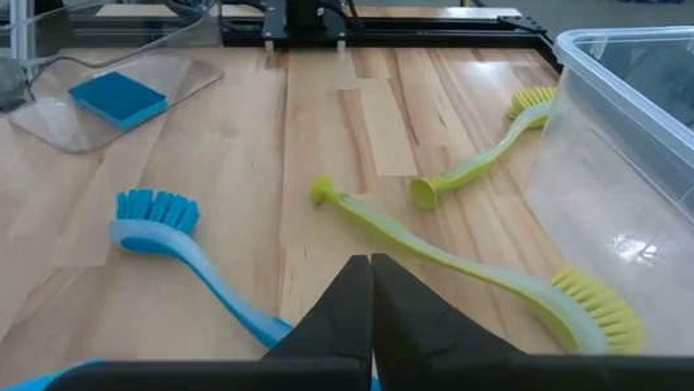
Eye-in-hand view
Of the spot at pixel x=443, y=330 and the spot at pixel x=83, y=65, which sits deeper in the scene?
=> The spot at pixel x=83, y=65.
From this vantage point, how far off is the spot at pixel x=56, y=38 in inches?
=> Approximately 22.9 inches.
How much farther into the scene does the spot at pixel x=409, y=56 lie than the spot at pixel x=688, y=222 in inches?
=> Approximately 15.3 inches.
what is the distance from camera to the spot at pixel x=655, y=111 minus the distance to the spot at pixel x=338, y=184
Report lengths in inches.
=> Approximately -6.4 inches.
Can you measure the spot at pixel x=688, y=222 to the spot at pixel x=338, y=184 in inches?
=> Approximately 10.3 inches.
